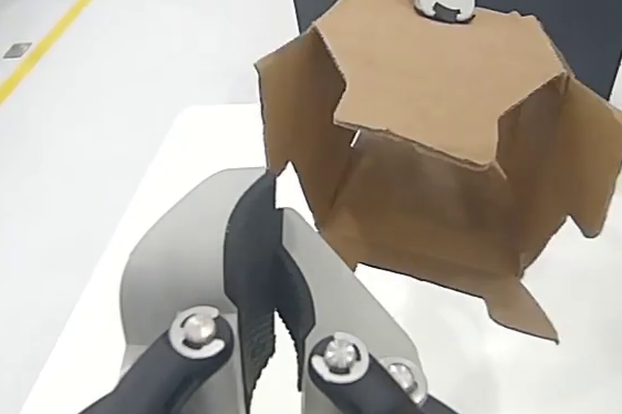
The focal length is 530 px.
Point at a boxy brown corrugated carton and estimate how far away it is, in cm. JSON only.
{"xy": [403, 92], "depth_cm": 15.1}
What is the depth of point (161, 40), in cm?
231.1
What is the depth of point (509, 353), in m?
0.47
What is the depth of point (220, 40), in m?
2.22
